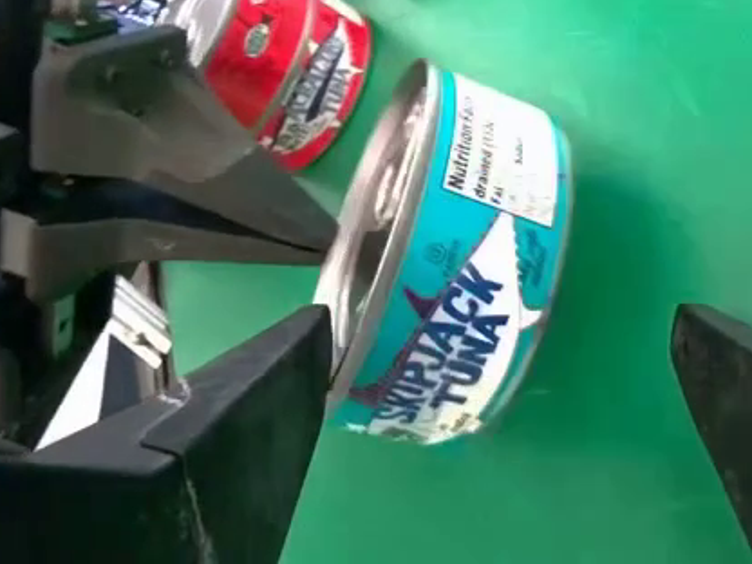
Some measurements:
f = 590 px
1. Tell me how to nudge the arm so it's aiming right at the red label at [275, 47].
Shift 3.2 in to the left and 1.8 in up.
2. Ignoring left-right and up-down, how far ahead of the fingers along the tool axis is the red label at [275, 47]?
Roughly 5.4 in.
